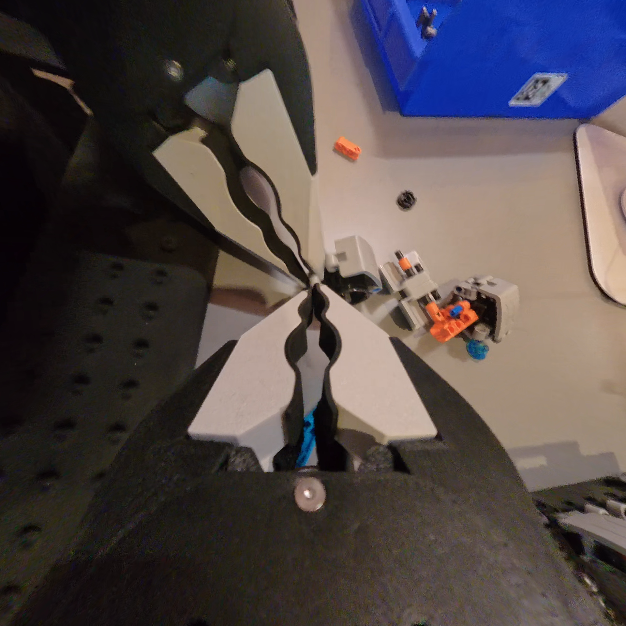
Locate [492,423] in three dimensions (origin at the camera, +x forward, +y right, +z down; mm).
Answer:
(191, 131, 80)

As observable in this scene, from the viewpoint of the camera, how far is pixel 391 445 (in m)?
0.062

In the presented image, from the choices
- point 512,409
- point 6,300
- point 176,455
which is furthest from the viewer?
point 512,409

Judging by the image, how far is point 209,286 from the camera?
0.175m

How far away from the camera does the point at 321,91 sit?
25.1 cm

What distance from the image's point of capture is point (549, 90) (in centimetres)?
26.2

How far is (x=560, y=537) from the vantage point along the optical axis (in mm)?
132

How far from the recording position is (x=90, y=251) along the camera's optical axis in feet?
0.505

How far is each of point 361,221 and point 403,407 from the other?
7.12 inches

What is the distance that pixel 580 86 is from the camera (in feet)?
0.870

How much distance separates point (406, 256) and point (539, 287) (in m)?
0.129

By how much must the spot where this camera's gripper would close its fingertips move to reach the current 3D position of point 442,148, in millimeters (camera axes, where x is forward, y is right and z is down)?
(107, 127, -147)

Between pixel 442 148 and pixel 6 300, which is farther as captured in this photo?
pixel 442 148

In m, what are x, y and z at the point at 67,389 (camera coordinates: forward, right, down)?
(0.133, -0.125, 0.039)

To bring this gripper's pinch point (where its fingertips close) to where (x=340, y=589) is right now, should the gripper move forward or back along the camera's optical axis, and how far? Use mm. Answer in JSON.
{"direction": "back", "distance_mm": 113}

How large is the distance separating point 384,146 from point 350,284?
168 millimetres

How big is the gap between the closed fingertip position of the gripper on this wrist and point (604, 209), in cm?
33.8

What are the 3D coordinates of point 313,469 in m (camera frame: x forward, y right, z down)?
(0.161, 0.000, 0.096)

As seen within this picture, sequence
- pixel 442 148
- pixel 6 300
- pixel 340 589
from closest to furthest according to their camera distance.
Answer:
1. pixel 340 589
2. pixel 6 300
3. pixel 442 148

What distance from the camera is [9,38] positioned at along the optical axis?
0.336m

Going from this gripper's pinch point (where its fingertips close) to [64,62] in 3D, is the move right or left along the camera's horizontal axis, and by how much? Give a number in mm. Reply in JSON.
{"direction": "left", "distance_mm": 93}

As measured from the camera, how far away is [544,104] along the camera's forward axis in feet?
0.919

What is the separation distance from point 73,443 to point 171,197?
0.130 m

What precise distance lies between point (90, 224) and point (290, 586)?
0.201m

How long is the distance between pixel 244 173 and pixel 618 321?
356mm

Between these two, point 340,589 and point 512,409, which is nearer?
point 340,589

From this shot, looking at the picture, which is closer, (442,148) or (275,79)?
(275,79)
